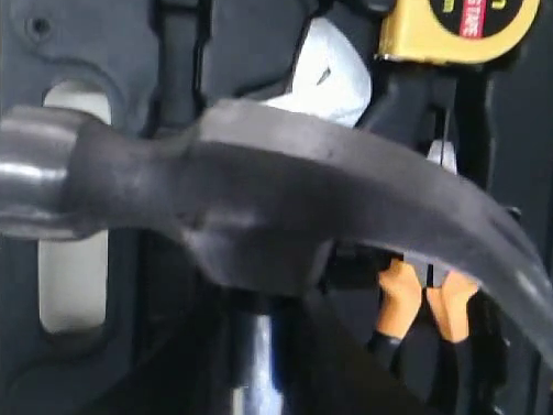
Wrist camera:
what is distance of the spot at pixel (479, 305) to the camera
Answer in a sentence. The depth is 24.2 centimeters.
Out of the spot at pixel (378, 281) and the spot at pixel (198, 330), which one is the farther away? Tell me briefly. The spot at pixel (378, 281), by depth.
Quick one: depth of the spot at pixel (424, 323)? Tell me briefly. Roughly 23.8 centimeters.
What's the depth of the spot at pixel (386, 118) in this frame? Answer in a sentence. The camera is 21.3 centimeters from the spot at pixel (386, 118).
Can you tell if the spot at pixel (421, 141) is more than 40 centimeters away from the camera? Reply YES or NO. NO
